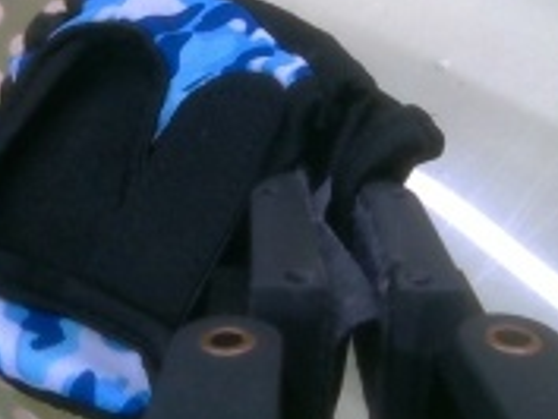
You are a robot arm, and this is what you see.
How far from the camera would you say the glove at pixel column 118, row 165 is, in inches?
4.0
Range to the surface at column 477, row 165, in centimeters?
18.0
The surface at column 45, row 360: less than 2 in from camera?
No
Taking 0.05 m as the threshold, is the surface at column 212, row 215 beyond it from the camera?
Yes
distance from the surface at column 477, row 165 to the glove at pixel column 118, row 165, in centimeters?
10.9
